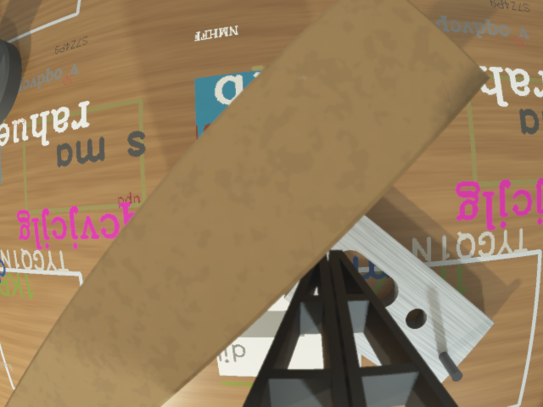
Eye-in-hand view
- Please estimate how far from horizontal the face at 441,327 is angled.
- 0°.
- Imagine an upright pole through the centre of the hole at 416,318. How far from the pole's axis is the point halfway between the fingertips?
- 89 mm.
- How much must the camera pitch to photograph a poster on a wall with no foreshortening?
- 82°.
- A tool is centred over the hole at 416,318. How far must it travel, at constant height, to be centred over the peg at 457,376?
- 38 mm.
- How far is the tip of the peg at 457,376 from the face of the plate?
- 29 mm.
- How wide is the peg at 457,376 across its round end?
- 7 mm.
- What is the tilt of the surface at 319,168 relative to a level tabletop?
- 0°.
